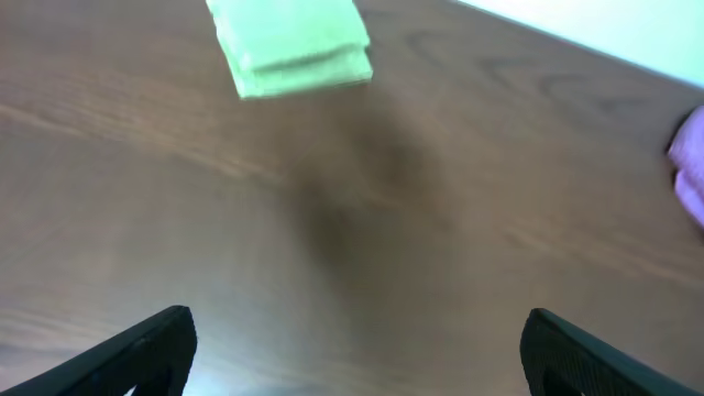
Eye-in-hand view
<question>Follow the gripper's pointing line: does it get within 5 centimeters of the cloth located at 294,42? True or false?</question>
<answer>False</answer>
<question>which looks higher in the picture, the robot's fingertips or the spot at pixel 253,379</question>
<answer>The robot's fingertips</answer>
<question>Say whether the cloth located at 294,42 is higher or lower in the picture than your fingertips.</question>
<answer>Higher</answer>
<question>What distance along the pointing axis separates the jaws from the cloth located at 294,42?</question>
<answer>34.7 centimeters</answer>
